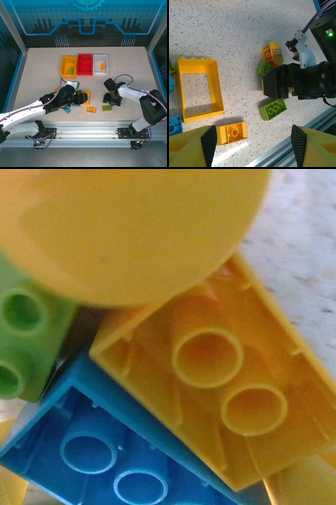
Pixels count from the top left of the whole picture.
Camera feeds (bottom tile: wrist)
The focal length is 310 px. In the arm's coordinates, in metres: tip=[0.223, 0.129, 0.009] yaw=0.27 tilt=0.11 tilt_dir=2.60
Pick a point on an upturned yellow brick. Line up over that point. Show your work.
Upturned yellow brick: pixel (230, 387)
Going straight down, the gripper lands at: (141, 434)
Error right in the image ~ 0.019 m
Error up in the image ~ 0.033 m
Image right, in the arm's axes = (cos(yaw), sin(yaw)) = (cos(0.27), sin(0.27)) = (0.964, 0.267)
Image up, in the arm's axes = (-sin(yaw), cos(yaw)) = (-0.267, 0.964)
Move = error right * image right + error up * image up = 0.019 * (0.964, 0.267) + 0.033 * (-0.267, 0.964) = (0.010, 0.037) m
Target = tip + move = (0.223, 0.129) + (0.010, 0.037) = (0.233, 0.166) m
Length of the move = sqrt(0.010**2 + 0.037**2) = 0.038 m
Lined up already (within 0.02 m)? 0.038 >= 0.02, so no
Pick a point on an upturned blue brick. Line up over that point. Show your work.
Upturned blue brick: pixel (112, 450)
Going straight down, the gripper lands at: (141, 434)
Error right in the image ~ -0.005 m
Error up in the image ~ 0.017 m, ignoring height (the point only appears below the landing spot because of the viewpoint)
Image right, in the arm's axes = (cos(yaw), sin(yaw)) = (cos(0.27), sin(0.27)) = (0.964, 0.267)
Image up, in the arm's axes = (-sin(yaw), cos(yaw)) = (-0.267, 0.964)
Move = error right * image right + error up * image up = -0.005 * (0.964, 0.267) + 0.017 * (-0.267, 0.964) = (-0.009, 0.015) m
Target = tip + move = (0.223, 0.129) + (-0.009, 0.015) = (0.214, 0.144) m
Length of the move = sqrt((-0.009)**2 + 0.015**2) = 0.017 m
Lined up already (within 0.02 m)? 0.017 < 0.02, so yes
